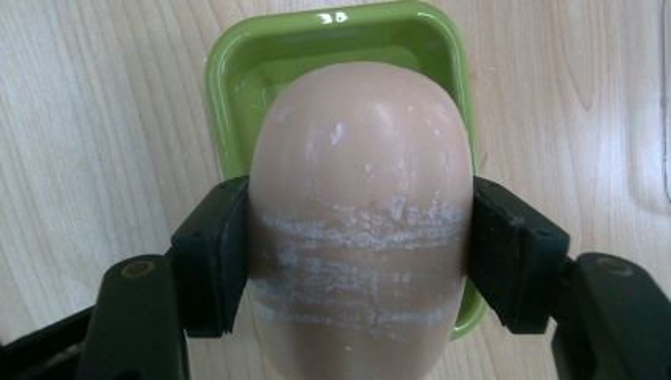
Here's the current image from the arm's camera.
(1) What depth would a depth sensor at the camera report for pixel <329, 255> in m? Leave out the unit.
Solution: 0.078
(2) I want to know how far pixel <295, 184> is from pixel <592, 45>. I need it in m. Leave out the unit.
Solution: 0.176
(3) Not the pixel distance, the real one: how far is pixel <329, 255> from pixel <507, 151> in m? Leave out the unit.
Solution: 0.128
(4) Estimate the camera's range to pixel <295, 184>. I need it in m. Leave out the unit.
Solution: 0.077
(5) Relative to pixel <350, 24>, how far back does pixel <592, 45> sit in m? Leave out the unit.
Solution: 0.054
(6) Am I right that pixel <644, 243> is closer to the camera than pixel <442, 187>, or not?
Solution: no
